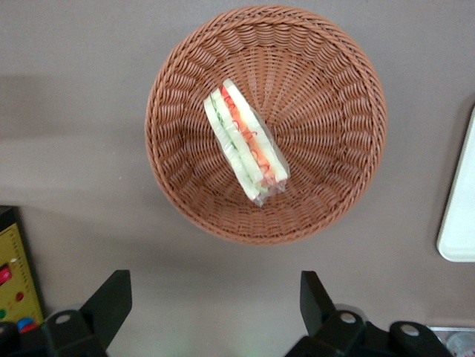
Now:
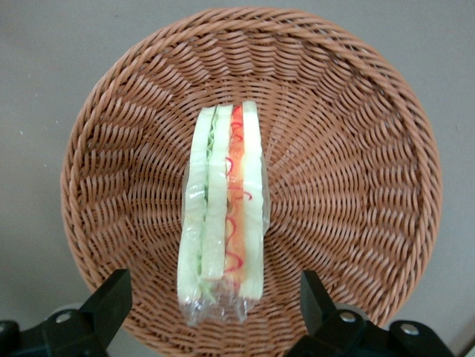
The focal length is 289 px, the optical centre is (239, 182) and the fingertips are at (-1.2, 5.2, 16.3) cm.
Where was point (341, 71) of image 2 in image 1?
[300, 33]
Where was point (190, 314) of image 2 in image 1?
[259, 202]
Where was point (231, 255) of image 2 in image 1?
[262, 166]
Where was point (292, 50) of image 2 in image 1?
[266, 29]
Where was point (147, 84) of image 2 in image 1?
[180, 78]
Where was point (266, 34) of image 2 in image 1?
[247, 25]
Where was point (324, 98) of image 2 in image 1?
[295, 52]
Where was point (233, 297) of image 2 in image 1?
[274, 184]
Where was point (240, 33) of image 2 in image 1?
[230, 30]
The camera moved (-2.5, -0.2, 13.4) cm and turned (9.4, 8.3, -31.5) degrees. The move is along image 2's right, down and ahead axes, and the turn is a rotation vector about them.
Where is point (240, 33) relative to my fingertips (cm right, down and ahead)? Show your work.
Match in image 1: (230, 30)
Lens distortion: small
Corrected for the turn = (230, 30) rotated by (-9.4, -8.3, 31.5) degrees = (255, 90)
Disparity in y = 90 - 33 = 57 px
Pixels from centre = 90 - 182 = -92 px
Depth = (focal length × move down - pixels from centre × move ahead) / disparity = (289 × (-0.2) - (-92) × 13.4) / 57 = (-57.8 - (-1232.8)) / 57 = 1175 / 57 = 20.6 cm
Right of the camera = (x - centre x) × depth / focal length = (240 - 239) × 20.6 / 289 = 0.1 cm
Down from the camera = (y - centre y) × depth / focal length = (33 - 182) × 20.6 / 289 = -10.6 cm
From the fingertips = (right, down, depth) - fingertips = (0.1, -10.6, 20.6) - (-1.2, 5.2, 16.3) = (1.3, -15.8, 4.3) cm
Would closing now pinch that exact spot? no
